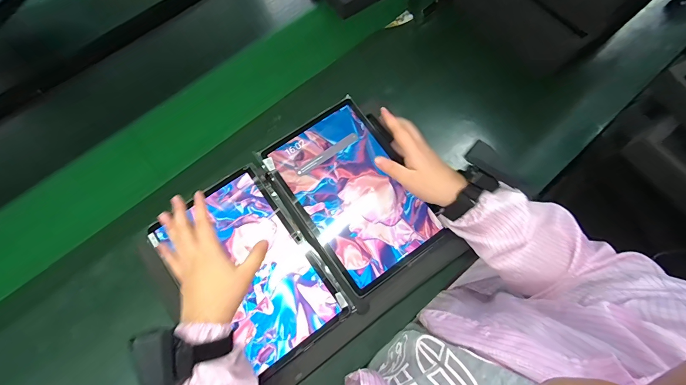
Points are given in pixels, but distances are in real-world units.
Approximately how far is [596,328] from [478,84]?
0.52m

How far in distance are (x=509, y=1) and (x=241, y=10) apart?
0.52 metres

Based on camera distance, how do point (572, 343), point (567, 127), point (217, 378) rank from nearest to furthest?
point (572, 343) → point (217, 378) → point (567, 127)

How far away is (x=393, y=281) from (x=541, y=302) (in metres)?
0.17

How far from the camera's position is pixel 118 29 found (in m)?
0.66

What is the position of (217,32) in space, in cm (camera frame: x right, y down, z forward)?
(-26.9, -34.1, 71.7)

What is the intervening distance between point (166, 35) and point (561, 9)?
0.73 meters

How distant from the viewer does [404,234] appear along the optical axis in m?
0.48

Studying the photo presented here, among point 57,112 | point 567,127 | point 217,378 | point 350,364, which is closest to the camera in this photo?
point 217,378

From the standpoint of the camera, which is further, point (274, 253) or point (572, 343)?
point (274, 253)

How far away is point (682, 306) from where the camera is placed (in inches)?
9.87

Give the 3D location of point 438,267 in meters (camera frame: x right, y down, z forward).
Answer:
(0.131, 0.103, 0.463)

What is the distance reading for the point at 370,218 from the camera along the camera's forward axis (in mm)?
482

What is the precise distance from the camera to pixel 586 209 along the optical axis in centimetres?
69.4

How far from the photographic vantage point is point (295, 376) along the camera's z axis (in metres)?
0.41

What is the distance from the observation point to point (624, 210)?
0.65 meters

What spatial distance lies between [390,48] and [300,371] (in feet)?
1.86

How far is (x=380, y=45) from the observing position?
0.64 metres

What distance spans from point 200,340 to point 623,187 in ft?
2.50

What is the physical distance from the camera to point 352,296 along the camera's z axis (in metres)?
0.45

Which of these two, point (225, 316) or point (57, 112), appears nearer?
point (225, 316)

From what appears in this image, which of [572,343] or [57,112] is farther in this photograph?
[57,112]

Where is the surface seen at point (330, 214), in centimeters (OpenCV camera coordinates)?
(-1.7, 3.1, 48.0)
